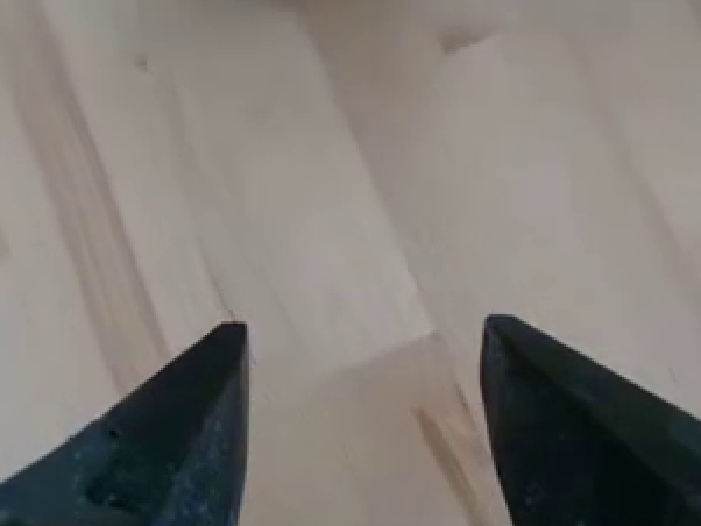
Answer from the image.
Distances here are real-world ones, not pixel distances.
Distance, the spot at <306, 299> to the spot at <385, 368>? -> My estimate is 39 mm.
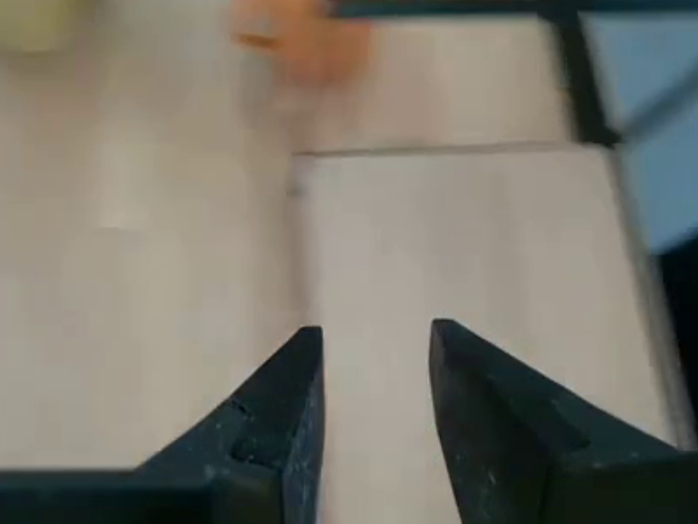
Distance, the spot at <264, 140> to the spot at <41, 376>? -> My estimate is 210 mm.
